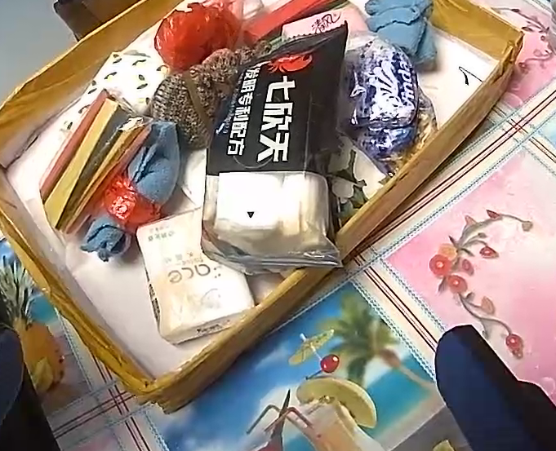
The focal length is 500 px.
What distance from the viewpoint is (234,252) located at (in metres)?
0.228

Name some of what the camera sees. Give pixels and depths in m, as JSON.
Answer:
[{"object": "patterned tablecloth", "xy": [521, 271], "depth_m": 0.255}, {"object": "black snack bag", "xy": [284, 125], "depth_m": 0.221}, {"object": "shallow yellow-rimmed box", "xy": [395, 192], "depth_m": 0.253}]

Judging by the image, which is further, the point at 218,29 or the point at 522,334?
the point at 218,29

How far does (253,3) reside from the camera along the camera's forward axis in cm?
34.9

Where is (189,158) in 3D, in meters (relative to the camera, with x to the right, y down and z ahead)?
(-0.053, -0.040, 0.296)

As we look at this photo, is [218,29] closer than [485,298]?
No

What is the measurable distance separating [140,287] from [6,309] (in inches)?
3.63

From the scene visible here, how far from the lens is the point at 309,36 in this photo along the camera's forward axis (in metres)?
0.253

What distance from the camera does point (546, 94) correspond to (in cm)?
31.9

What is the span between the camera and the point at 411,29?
0.987ft

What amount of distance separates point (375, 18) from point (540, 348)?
0.235m

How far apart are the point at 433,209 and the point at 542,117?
0.381 ft

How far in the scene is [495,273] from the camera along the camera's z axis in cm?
25.7

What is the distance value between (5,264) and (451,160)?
29.4cm

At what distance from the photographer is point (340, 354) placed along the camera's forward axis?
24.5 cm

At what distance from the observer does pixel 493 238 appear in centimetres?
26.8

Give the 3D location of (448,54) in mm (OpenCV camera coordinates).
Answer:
(128, -123, 339)

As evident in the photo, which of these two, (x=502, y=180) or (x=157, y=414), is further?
(x=502, y=180)
